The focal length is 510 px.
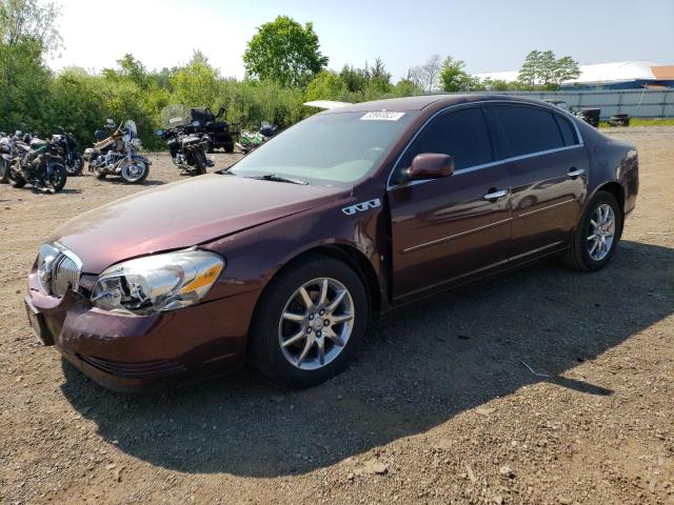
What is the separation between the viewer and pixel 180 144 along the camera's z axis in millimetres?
14195

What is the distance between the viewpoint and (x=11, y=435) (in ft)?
8.59

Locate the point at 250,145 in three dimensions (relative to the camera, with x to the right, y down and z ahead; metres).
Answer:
(-3.49, -4.30, 20.41)

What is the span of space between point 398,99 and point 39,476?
3.45 metres

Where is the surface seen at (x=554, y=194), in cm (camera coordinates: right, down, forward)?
(181, -49, 423)

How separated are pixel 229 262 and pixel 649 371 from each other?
8.56ft

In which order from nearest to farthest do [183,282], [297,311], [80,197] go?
1. [183,282]
2. [297,311]
3. [80,197]

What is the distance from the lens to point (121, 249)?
2.61m

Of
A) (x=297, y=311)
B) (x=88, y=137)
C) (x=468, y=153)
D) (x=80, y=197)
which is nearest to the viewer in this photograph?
(x=297, y=311)

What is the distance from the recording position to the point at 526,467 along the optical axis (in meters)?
2.32

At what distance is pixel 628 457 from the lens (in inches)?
93.4

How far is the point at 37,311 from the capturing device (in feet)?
9.13

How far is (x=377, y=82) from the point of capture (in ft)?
140

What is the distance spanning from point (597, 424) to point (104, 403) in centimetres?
267

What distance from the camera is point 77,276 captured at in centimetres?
262

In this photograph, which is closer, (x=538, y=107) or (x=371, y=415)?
(x=371, y=415)

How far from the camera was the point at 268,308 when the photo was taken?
2682 millimetres

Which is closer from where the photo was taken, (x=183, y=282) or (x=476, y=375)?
(x=183, y=282)

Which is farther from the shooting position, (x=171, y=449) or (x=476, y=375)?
(x=476, y=375)

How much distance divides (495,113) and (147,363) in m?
3.17

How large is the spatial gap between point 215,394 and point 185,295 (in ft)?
2.59

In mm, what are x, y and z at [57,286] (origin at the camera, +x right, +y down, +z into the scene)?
(-1533, 188, 2781)

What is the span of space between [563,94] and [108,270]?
4195 cm
